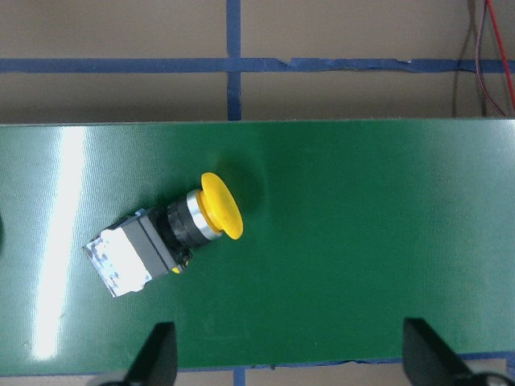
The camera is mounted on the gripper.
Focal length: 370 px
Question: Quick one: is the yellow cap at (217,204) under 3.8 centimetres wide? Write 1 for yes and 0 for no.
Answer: 1

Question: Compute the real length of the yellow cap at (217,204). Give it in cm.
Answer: About 3.8 centimetres.

